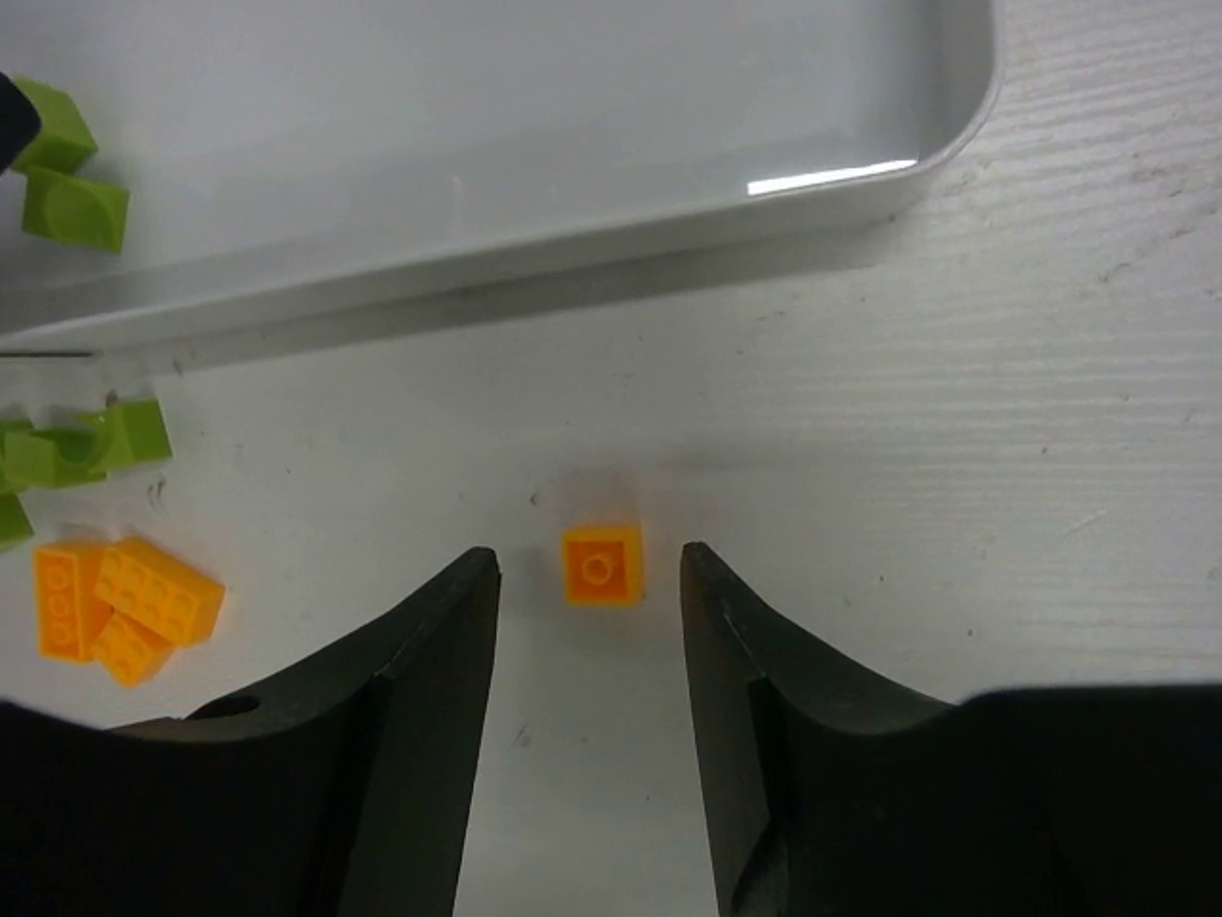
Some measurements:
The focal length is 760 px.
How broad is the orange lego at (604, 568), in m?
0.018 m
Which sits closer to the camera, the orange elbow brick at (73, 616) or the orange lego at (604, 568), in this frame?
the orange lego
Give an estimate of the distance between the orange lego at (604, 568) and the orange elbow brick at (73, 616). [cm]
15.4 cm
